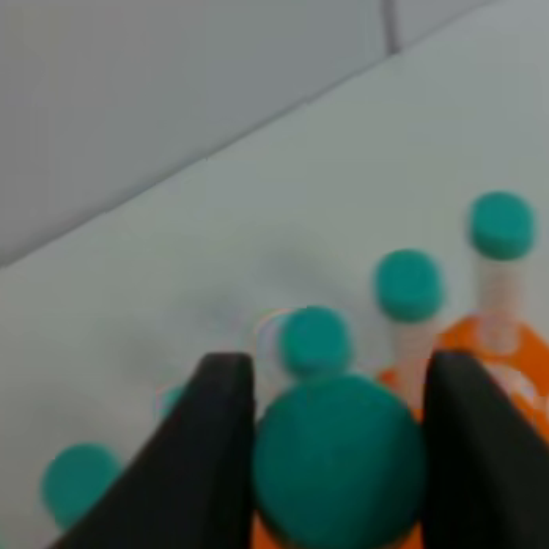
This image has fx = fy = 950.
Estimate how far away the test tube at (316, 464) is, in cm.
11.1
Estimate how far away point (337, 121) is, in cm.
50.5
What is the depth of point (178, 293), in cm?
43.1
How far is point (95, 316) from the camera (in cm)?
42.6
